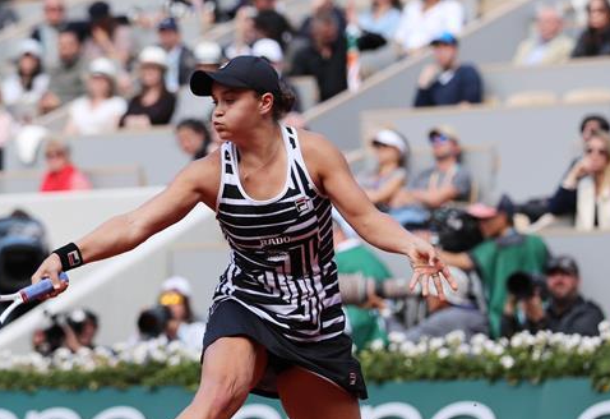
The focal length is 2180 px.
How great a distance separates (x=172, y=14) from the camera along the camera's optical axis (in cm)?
2171

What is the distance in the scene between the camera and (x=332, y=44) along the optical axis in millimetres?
19199

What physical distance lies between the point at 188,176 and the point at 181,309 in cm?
712

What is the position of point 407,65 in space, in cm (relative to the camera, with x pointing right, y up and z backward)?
(89, 124, -1888)

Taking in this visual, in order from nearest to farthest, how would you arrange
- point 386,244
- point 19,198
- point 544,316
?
point 386,244 < point 544,316 < point 19,198

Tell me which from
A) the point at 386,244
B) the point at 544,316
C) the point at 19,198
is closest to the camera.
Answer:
the point at 386,244

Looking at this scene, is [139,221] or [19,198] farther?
[19,198]

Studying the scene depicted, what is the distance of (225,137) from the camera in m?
8.42

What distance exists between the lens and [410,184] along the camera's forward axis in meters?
16.7

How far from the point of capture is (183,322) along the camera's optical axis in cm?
1553

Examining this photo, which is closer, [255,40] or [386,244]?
[386,244]

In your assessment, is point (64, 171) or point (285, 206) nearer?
point (285, 206)

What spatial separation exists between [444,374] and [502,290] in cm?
157

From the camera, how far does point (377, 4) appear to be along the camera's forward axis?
2015 cm

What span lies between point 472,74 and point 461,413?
553cm

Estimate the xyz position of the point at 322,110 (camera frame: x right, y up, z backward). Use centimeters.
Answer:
(15, 83, -1837)

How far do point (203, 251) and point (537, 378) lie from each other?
4660 mm

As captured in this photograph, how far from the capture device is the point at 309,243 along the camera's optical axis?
8.49 m

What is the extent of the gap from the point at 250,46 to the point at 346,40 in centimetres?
85

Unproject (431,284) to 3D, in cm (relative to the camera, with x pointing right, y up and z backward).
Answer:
(46, -27, -792)

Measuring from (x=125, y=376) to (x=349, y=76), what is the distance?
598 cm

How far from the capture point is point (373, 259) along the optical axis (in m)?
15.0

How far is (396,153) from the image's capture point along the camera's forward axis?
647 inches
